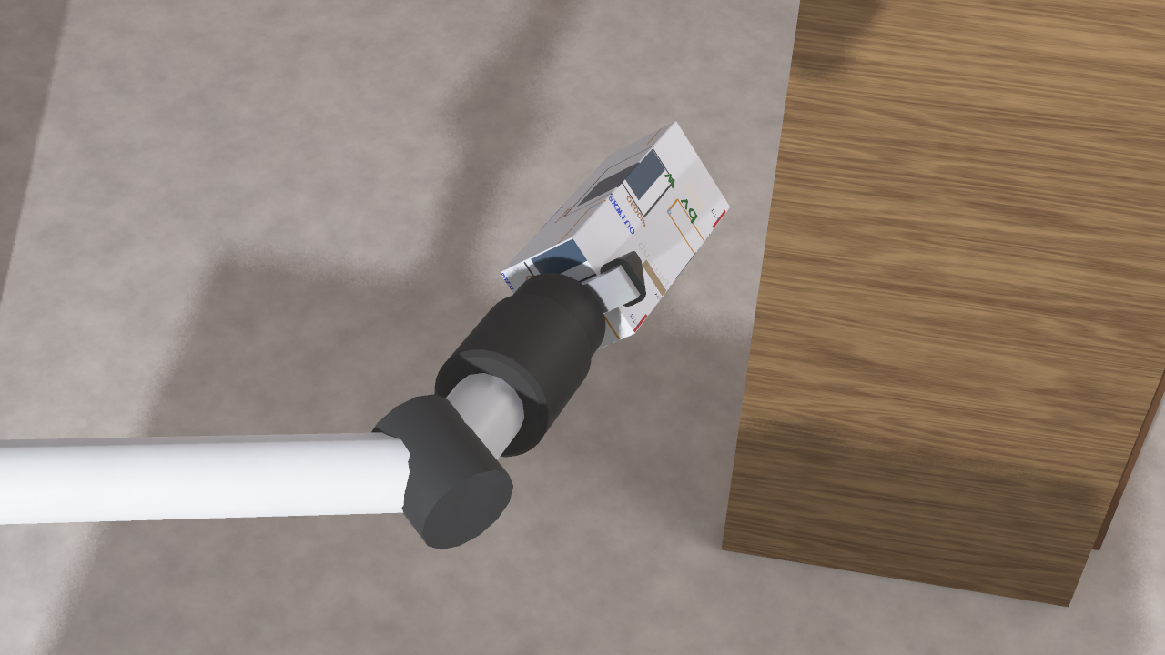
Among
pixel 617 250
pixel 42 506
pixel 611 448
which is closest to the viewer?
pixel 42 506

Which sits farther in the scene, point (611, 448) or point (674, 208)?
point (611, 448)

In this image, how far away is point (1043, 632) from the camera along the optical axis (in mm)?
2475

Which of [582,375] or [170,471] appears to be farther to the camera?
[582,375]

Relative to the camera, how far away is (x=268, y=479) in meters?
0.950

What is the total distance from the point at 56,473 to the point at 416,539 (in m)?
1.637

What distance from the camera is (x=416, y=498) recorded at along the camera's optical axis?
3.153ft

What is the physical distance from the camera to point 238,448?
0.953 m

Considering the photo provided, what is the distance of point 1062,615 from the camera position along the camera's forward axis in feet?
8.182

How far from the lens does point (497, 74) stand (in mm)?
3198

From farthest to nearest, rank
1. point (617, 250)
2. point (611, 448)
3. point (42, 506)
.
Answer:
point (611, 448) → point (617, 250) → point (42, 506)

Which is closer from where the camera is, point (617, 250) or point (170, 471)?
point (170, 471)

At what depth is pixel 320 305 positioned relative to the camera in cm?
283.1

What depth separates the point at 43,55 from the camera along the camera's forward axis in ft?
10.499

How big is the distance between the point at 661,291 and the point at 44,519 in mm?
428

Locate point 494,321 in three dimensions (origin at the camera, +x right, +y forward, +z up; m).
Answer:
(-0.051, 1.067, 0.003)

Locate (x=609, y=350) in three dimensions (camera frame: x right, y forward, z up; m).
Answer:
(0.040, 2.786, -0.035)

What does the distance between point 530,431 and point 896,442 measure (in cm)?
133.4

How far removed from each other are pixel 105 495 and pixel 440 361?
1831 millimetres

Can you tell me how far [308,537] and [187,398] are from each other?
314 millimetres

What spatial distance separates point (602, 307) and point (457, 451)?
196 millimetres

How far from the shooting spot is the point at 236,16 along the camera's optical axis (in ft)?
10.768

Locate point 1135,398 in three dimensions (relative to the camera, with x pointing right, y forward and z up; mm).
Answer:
(648, 2173, -84)
